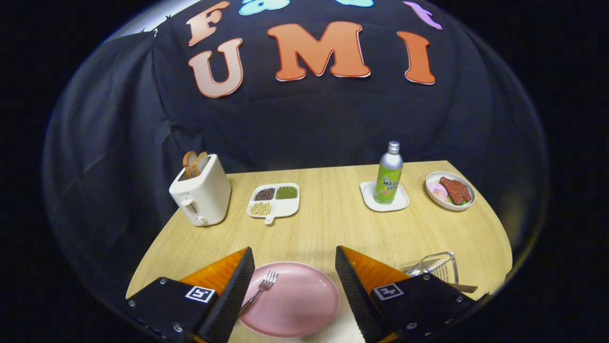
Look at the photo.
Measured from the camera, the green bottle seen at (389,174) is 40.2 centimetres away.
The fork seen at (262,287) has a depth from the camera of 26.9 centimetres.
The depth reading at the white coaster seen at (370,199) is 49.6 centimetres.
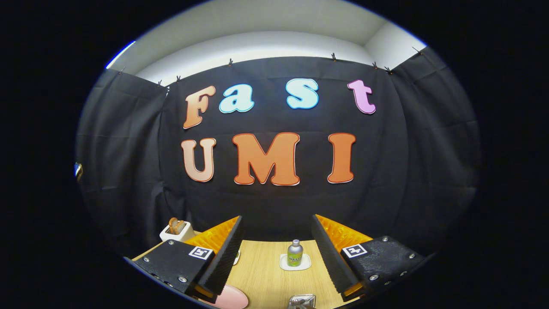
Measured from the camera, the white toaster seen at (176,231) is 42.8 centimetres away.
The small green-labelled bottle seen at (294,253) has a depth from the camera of 40.8 centimetres.
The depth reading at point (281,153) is 72.9 centimetres.
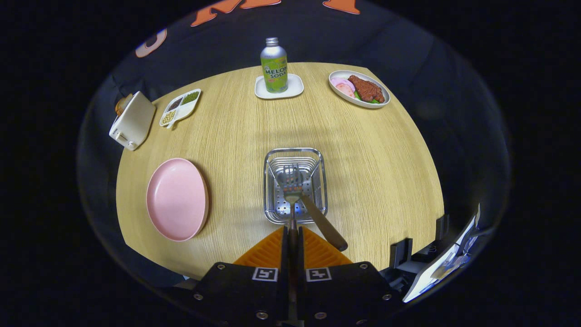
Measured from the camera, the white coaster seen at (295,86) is 36.7 centimetres away.
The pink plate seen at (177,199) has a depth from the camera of 24.9 centimetres.
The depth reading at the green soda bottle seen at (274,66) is 25.5 centimetres.
